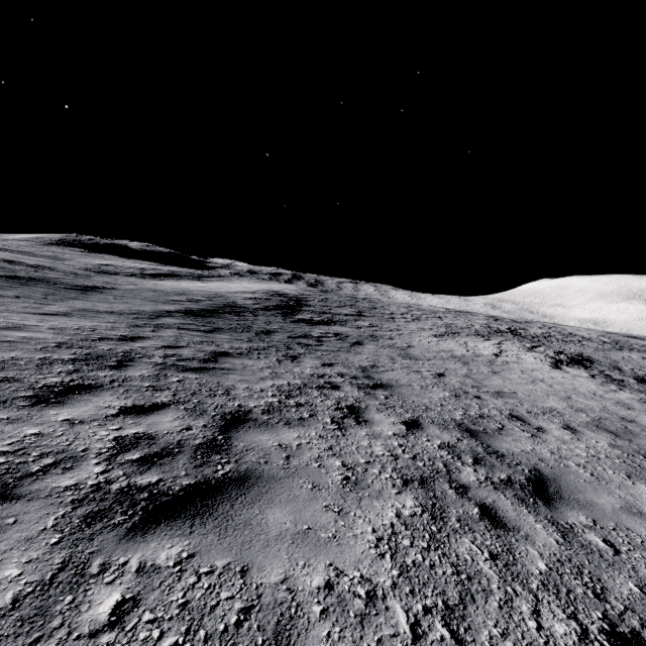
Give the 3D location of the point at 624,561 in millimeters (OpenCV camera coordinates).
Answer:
(2711, 2148, 2906)

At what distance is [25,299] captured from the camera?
10.3 m

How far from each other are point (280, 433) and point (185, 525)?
6.33 feet

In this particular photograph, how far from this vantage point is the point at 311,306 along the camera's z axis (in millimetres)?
24047

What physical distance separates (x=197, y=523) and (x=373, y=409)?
4.09m

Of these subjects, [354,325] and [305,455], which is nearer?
[305,455]

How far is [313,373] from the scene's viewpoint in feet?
26.3

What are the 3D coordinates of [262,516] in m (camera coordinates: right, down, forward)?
(-0.47, 1.53, 2.55)

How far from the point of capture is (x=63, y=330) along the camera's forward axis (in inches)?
286

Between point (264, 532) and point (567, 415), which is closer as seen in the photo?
point (264, 532)

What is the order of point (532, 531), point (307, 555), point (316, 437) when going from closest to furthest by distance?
1. point (307, 555)
2. point (532, 531)
3. point (316, 437)

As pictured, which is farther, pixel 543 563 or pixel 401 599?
pixel 543 563

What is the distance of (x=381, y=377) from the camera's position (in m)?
9.14

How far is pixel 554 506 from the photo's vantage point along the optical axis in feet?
12.0

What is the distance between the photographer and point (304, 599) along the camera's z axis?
1913 millimetres

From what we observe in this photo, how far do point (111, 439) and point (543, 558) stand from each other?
4.08 m

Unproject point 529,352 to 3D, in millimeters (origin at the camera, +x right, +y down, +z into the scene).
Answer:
(12841, 1852, 20094)

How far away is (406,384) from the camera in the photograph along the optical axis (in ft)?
29.0

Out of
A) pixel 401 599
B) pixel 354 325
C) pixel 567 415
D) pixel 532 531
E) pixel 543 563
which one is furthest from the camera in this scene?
pixel 354 325

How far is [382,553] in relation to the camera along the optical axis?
7.89 feet

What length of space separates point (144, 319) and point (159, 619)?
10.9 m

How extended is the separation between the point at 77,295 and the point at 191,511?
47.3 feet

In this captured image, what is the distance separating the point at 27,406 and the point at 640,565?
20.5 feet
